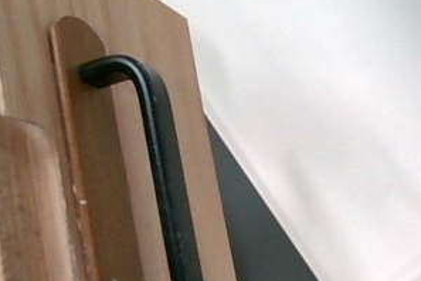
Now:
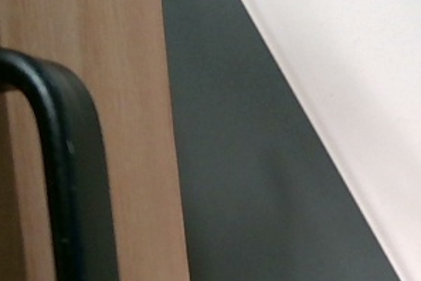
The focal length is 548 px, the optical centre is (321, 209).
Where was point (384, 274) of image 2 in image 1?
[299, 265]
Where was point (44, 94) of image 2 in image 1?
moved
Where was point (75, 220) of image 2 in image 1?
moved
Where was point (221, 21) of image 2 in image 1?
hidden
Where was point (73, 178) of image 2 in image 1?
moved
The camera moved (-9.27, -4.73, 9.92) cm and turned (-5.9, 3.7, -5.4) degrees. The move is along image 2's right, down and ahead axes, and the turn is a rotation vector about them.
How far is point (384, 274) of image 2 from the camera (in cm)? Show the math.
In image 1: (299, 265)
Lens distortion: small
Without the rotation = (299, 265) rotated by (5.9, -3.7, 5.4) degrees = (261, 205)
Parallax in x = 261 - 384 = -123 px
Pixels from centre = 261 - 321 = -60 px
Depth = (focal length × move right - pixels from centre × move ahead) / parallax = (548 × (-9.27) - (-60) × 9.92) / (-123) = (-5079.96 - (-595.2)) / (-123) = -4484.76 / (-123) = 36.5 cm
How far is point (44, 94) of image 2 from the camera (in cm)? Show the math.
In image 1: it moved, so can't triangulate
Depth by eye ≈ 11.3 cm
